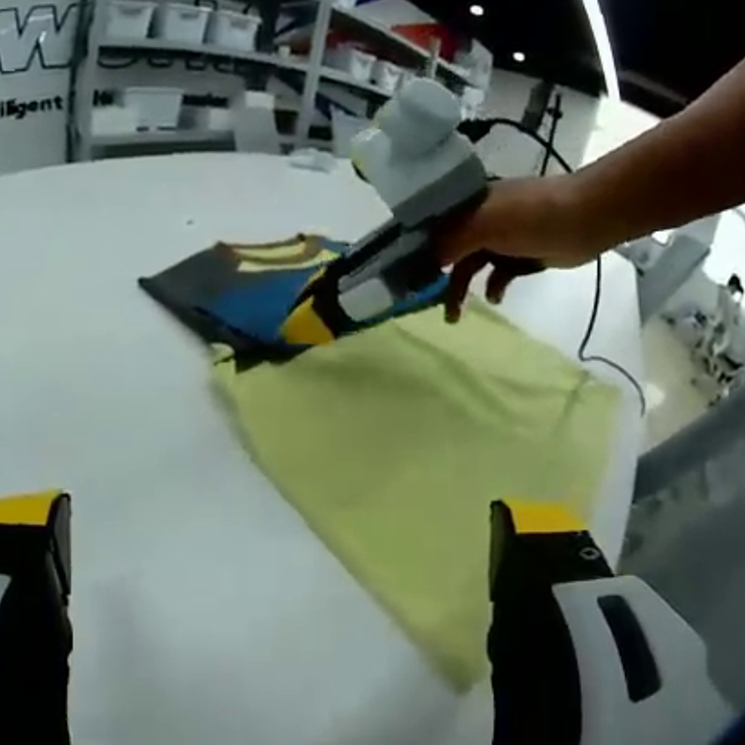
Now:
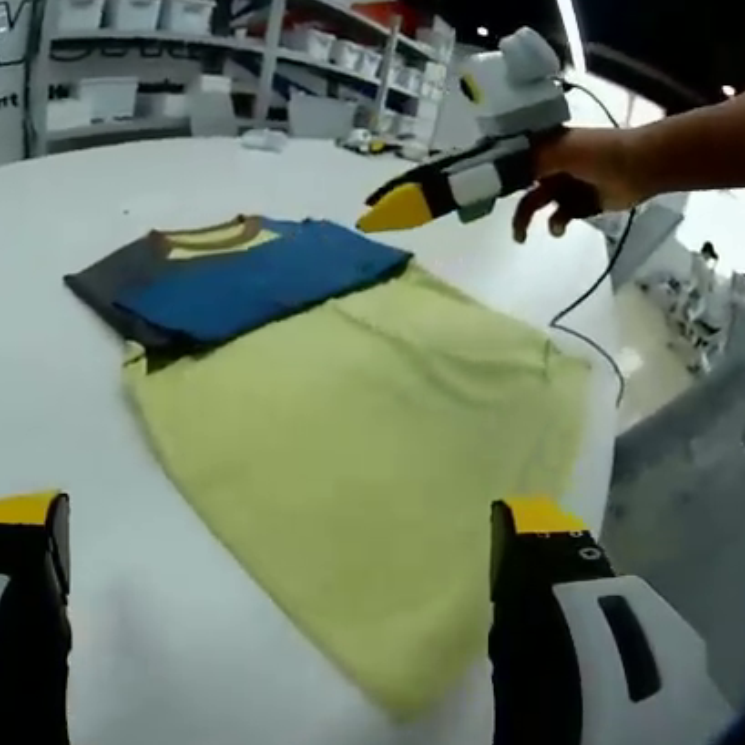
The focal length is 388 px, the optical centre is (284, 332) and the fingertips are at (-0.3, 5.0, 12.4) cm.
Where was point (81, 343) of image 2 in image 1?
[160, 343]
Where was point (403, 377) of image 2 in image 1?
[452, 393]
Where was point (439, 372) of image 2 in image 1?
[483, 390]
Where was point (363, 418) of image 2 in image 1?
[422, 426]
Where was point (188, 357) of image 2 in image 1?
[268, 362]
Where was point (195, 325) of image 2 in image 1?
[273, 333]
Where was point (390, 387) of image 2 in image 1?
[440, 401]
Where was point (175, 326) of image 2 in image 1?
[254, 333]
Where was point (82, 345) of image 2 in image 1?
[162, 345]
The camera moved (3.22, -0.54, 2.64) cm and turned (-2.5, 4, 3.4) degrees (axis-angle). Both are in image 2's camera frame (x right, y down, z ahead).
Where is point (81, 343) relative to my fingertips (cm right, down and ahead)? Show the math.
In image 1: (160, 343)
Lens distortion: too large to triangulate
Depth ≈ 24.6 cm
Right of the camera ≈ -14.3 cm
Down from the camera ≈ 0.7 cm
Offset = (right, down, depth) - fingertips = (-14.3, 0.7, 24.6) - (-0.3, 5.0, 12.4) = (-14.0, -4.3, 12.2) cm
If I closed now, would that point be between the fingertips? no
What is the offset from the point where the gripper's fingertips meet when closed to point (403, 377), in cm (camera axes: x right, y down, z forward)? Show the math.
In image 1: (452, 393)
Lens distortion: too large to triangulate
Depth ≈ 26.5 cm
Right of the camera ≈ 8.4 cm
Down from the camera ≈ 3.2 cm
Offset = (right, down, depth) - fingertips = (8.4, 3.2, 26.5) - (-0.3, 5.0, 12.4) = (8.7, -1.8, 14.1) cm
If I closed now, would that point be between the fingertips? no
